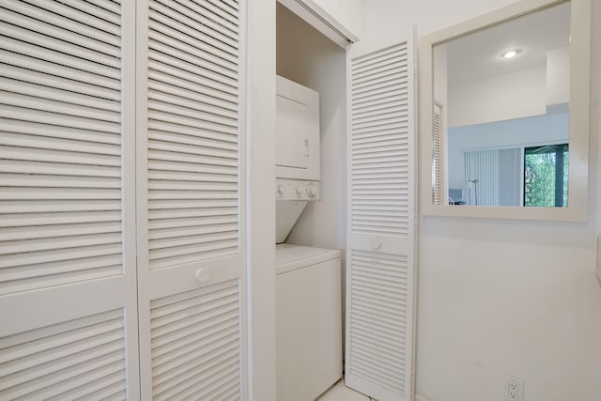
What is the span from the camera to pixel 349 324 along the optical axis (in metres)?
1.89

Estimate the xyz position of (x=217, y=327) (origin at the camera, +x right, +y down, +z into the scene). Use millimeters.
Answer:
(-299, 456, 1039)

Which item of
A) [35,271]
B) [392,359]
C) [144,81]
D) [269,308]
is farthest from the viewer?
[392,359]

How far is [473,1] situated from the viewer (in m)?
1.55

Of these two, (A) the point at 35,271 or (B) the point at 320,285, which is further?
(B) the point at 320,285

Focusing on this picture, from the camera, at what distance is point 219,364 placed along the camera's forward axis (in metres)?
1.04

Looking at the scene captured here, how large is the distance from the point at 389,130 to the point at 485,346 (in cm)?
129

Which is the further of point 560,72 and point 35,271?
point 560,72

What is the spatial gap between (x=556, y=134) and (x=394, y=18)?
3.78ft

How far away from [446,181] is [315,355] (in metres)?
1.28

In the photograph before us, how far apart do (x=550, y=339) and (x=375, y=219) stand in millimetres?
994

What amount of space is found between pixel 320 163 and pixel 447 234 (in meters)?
1.01

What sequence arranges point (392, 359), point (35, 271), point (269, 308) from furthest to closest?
point (392, 359) > point (269, 308) > point (35, 271)

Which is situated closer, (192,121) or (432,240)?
(192,121)

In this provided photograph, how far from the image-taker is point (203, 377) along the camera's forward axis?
995 millimetres

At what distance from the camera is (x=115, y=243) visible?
2.59 ft

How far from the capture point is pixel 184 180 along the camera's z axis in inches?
37.3

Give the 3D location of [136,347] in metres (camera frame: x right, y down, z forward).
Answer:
(-0.47, 0.42, 0.82)

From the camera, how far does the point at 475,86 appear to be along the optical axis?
157cm

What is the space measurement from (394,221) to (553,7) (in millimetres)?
1236

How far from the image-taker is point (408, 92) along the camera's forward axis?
5.39 ft

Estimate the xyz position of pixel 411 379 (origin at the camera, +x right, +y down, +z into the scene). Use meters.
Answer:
(0.64, 1.03, 1.66)

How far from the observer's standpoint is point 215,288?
1.03 m
